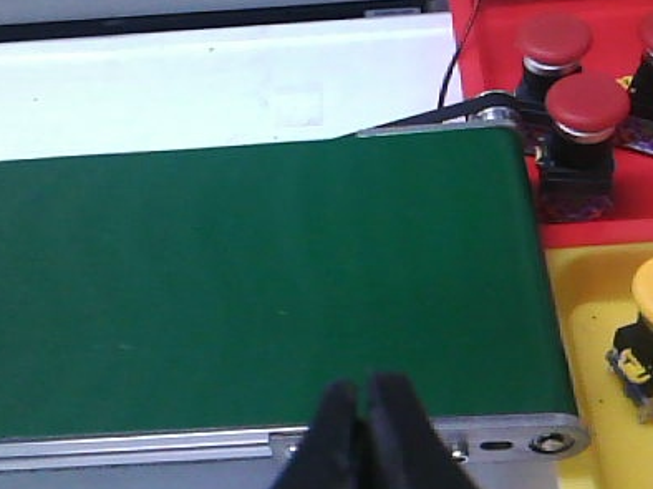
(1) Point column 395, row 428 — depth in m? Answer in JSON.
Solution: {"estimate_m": 0.095}
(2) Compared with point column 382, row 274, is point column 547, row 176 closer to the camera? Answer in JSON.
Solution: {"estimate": false}
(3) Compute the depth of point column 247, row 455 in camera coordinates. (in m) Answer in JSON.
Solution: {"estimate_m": 0.305}
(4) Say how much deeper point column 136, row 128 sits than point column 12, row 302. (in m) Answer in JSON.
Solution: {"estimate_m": 0.171}
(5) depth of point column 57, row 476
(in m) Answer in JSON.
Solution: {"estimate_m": 0.374}
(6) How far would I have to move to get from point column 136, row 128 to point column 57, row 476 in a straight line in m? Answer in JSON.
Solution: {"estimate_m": 0.228}
